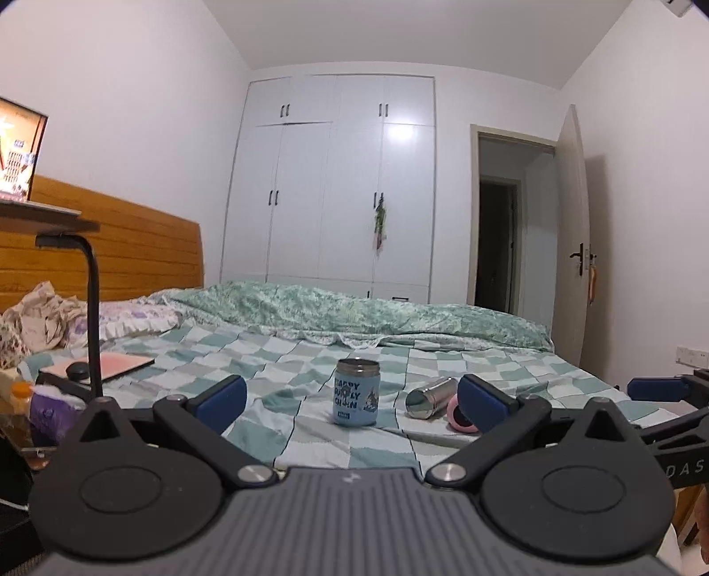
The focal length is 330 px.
Point to a crumpled green quilt, then give the depth in metres.
column 354, row 310, 1.5m

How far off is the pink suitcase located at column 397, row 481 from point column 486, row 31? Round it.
I don't see a pink suitcase.

Checking: how far is the black post from my camera right now? Round it.
The camera is separated from the black post by 0.3m.

Between point column 321, row 90 and point column 611, row 254, what's closest to the camera?
Of point column 321, row 90 and point column 611, row 254, the camera is closer to point column 611, row 254.

Can you see a steel cup? (Y/N)
Y.

What is the distance between the camera and the blue printed cup? Round it.
The z-distance from the camera to the blue printed cup is 0.5m.

Tell me the distance from the camera to point column 165, row 364. Round it.
The camera sees point column 165, row 364 at a depth of 0.8m.

